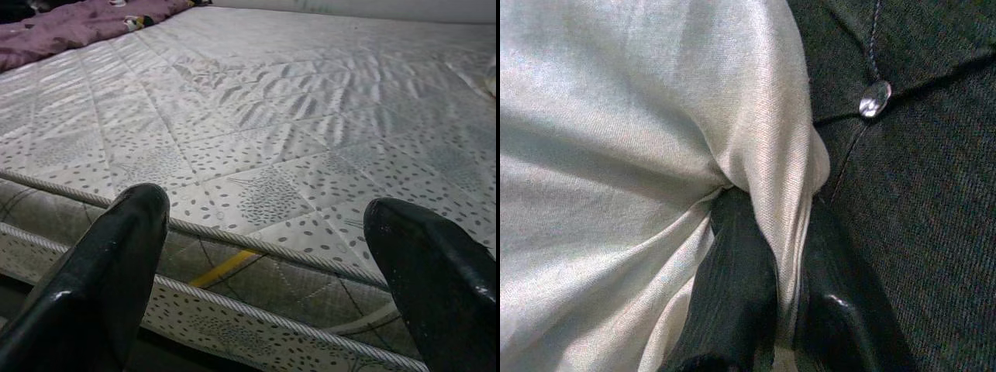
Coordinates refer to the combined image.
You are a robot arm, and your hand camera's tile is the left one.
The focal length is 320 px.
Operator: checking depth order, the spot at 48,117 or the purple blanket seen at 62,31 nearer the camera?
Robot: The spot at 48,117
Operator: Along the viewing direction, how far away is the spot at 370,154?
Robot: 0.436 m
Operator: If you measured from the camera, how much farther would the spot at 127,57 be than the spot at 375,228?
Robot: 0.700 m
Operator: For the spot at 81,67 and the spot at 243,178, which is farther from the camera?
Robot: The spot at 81,67
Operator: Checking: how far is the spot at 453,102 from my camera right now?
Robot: 0.601 m
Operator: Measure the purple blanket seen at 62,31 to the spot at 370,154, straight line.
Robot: 0.908 m
